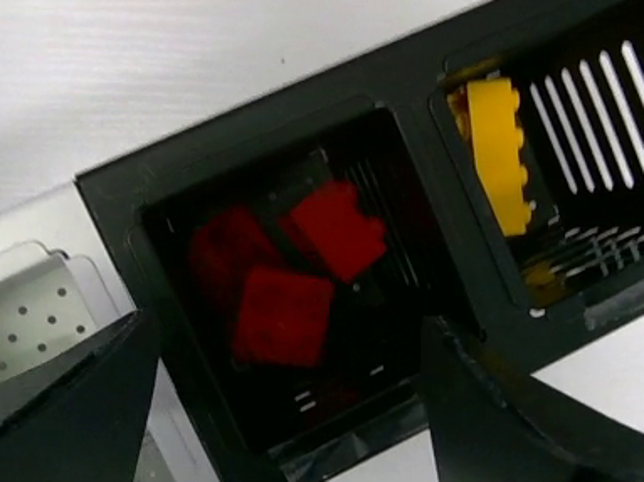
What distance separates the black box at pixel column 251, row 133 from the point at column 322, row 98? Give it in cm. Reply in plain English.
My estimate is 2.2 cm.
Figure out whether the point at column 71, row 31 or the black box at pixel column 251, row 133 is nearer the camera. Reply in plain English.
It looks like the black box at pixel column 251, row 133 is nearer.
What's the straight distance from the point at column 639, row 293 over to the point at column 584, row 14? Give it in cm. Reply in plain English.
It comes to 8.6 cm.
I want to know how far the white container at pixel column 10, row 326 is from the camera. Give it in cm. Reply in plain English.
The depth is 26.8 cm.
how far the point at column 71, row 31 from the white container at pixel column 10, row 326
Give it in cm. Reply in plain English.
Best guess: 13.4 cm.
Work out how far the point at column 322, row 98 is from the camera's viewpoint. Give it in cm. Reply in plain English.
Close to 18.4 cm.
